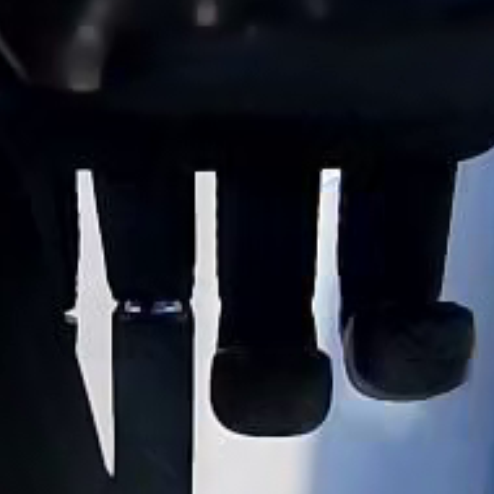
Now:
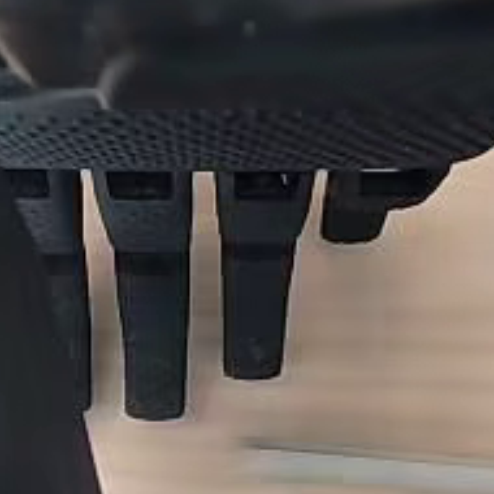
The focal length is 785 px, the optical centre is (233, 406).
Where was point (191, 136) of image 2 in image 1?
on the gripper
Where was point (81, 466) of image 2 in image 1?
on the gripper
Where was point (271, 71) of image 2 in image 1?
on the gripper
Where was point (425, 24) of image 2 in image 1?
on the gripper
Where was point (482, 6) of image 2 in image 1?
on the gripper
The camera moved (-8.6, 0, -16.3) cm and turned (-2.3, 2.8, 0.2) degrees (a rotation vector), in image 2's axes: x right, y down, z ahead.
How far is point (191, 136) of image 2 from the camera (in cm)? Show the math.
In image 1: it moves with the camera, so can't triangulate
Estimated depth ≈ 7.1 cm
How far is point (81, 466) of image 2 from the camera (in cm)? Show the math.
In image 1: it moves with the camera, so can't triangulate
Estimated depth ≈ 6.9 cm
